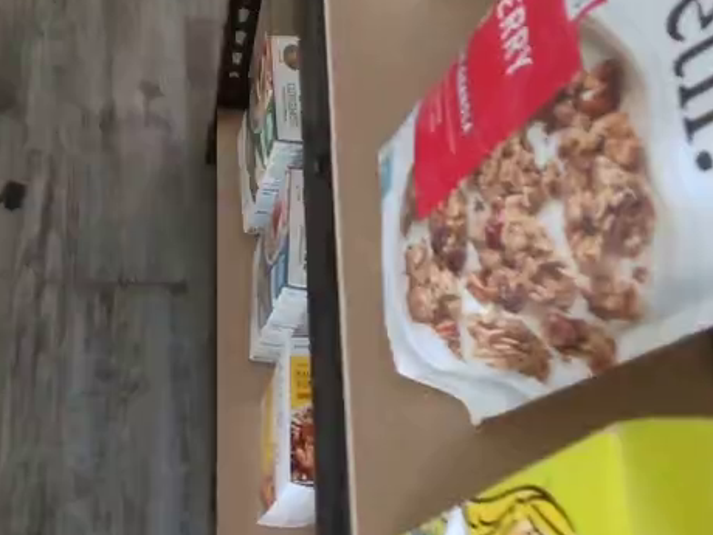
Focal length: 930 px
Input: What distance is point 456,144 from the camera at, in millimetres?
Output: 299 mm
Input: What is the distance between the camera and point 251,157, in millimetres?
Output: 1003 mm
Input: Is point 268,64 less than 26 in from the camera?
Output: No
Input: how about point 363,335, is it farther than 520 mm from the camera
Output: No
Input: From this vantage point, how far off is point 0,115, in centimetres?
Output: 117.1 cm
